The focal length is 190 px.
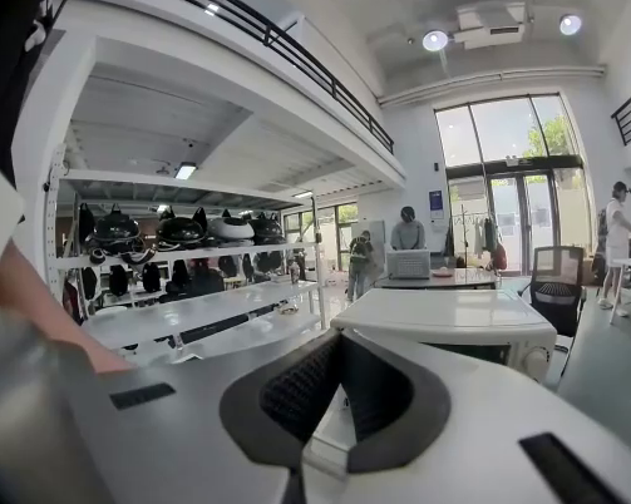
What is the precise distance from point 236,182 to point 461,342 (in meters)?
4.856

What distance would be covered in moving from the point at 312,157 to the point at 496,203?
429.3 cm

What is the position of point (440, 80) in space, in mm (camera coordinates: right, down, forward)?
(2912, -4160, 2952)

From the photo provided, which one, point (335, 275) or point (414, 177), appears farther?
point (335, 275)

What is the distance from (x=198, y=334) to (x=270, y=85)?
2476mm

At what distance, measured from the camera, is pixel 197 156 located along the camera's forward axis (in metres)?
2.691

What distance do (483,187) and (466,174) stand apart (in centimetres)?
52.8

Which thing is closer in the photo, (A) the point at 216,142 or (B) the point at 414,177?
(A) the point at 216,142

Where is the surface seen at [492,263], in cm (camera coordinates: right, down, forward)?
(383.6, 32.4, 313.1)

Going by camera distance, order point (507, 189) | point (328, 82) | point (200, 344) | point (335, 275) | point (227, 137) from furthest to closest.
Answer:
point (335, 275)
point (507, 189)
point (328, 82)
point (227, 137)
point (200, 344)

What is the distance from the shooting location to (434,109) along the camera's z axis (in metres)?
3.713

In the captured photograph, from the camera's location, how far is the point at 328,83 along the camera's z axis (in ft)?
7.611

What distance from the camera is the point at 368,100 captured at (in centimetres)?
381.2

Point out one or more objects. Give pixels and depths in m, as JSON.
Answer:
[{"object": "toaster oven", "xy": [452, 317], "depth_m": 0.301}]

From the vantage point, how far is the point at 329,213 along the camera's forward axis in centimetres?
640.3

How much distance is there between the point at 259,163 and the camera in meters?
3.382

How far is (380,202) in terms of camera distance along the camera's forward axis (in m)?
4.871

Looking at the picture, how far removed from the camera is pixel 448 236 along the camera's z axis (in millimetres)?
3787
